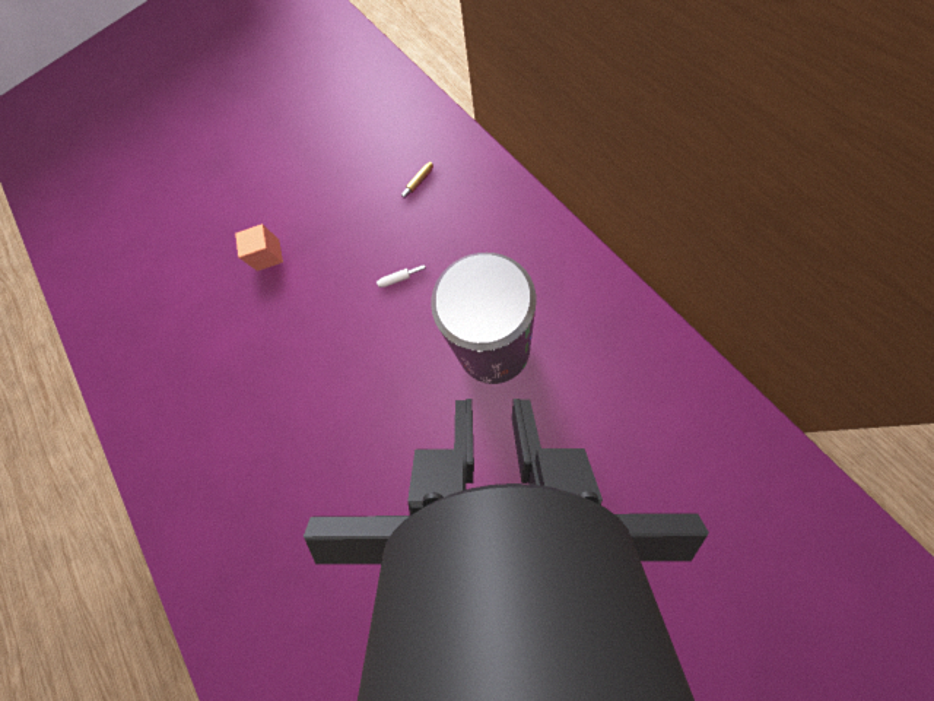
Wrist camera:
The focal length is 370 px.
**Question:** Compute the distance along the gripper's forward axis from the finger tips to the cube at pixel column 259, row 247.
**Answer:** 269 mm

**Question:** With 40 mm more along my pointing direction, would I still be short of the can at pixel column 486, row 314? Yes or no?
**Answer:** yes

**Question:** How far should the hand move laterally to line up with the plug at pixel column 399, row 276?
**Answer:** left 74 mm

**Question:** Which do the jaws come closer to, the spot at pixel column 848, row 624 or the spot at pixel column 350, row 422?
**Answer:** the spot at pixel column 350, row 422

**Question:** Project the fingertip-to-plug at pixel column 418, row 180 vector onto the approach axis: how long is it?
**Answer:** 330 mm

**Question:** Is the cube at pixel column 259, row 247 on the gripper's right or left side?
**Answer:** left

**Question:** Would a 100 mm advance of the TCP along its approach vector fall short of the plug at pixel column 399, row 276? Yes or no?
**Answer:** yes

